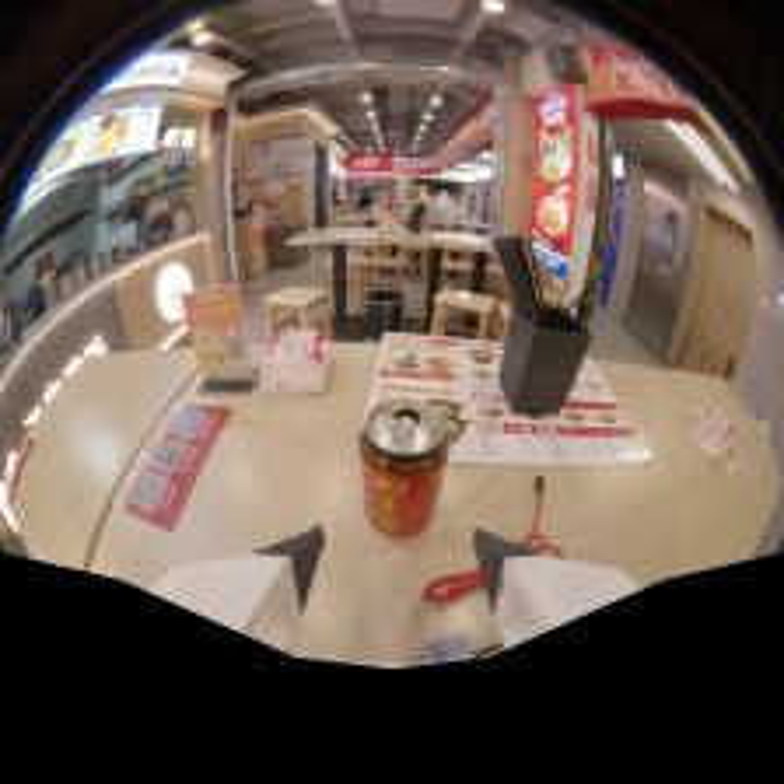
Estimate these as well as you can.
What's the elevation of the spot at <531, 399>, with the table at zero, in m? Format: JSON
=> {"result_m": 0.027}
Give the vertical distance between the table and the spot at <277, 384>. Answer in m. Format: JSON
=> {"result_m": 0.018}
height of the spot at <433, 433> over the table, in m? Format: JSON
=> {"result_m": 0.111}
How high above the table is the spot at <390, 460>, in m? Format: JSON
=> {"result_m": 0.102}
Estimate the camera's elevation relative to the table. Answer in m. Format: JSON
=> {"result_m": 0.249}
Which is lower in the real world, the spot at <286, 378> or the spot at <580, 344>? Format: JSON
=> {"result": "spot at <286, 378>"}
